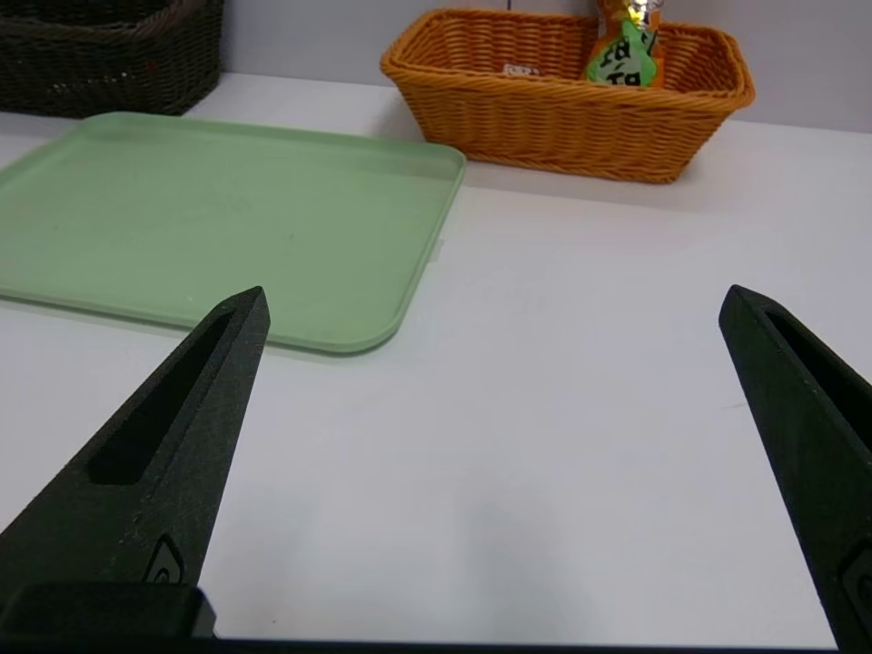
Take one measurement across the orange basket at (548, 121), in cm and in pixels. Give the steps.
True size: about 26.0 cm
Opposite edges: (395, 83), (739, 108)
Size in pixels = sqrt((739 - 395)^2 + (108 - 83)^2) = 345 px
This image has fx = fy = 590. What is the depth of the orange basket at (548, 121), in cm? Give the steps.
Depth = focal length * true size / size in pixels = 590 * 26.0 / 345 = 44.5 cm
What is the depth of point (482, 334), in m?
0.367
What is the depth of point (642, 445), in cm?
30.4
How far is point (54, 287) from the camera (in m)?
0.396
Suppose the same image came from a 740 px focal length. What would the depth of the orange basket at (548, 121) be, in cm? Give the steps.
Depth = focal length * true size / size in pixels = 740 * 26.0 / 345 = 55.8 cm
